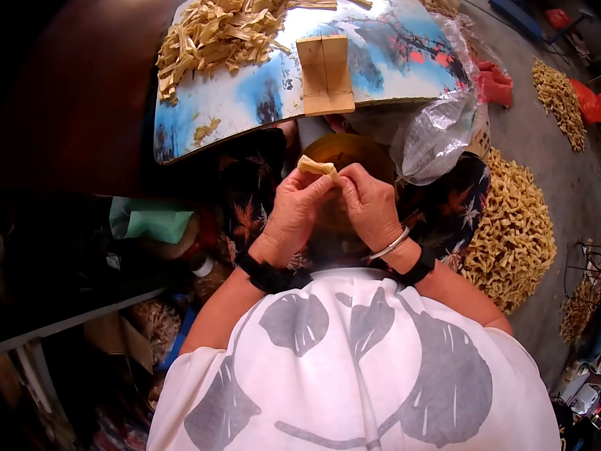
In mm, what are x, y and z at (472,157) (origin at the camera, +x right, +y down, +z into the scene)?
(344, -149, 369)

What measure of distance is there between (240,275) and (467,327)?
0.282 meters

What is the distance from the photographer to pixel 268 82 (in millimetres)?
333

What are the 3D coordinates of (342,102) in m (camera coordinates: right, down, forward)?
(0.057, -0.181, 0.305)

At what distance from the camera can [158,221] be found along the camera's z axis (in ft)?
2.038

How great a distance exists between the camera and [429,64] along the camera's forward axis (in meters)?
0.292

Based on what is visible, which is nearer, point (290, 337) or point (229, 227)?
point (290, 337)

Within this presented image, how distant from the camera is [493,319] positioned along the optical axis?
0.741ft

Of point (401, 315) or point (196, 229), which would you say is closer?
point (401, 315)

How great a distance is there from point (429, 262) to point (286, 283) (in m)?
0.202

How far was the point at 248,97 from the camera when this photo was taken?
0.337 m

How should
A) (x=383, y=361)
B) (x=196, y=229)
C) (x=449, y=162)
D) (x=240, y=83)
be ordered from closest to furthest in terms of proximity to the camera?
(x=383, y=361) → (x=449, y=162) → (x=240, y=83) → (x=196, y=229)

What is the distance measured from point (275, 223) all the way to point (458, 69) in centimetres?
42.1

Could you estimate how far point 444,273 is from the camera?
266 mm

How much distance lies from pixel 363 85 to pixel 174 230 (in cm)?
63.8

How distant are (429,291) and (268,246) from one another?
22.4cm

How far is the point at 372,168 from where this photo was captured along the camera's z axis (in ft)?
2.296

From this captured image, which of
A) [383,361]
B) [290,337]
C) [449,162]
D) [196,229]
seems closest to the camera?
[383,361]

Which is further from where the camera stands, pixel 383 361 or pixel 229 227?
pixel 229 227

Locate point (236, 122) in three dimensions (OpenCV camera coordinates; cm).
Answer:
(-10.4, -16.5, 34.1)

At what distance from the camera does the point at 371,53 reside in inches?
12.19

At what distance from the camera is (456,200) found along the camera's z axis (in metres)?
0.368

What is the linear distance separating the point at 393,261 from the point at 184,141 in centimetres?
38.4
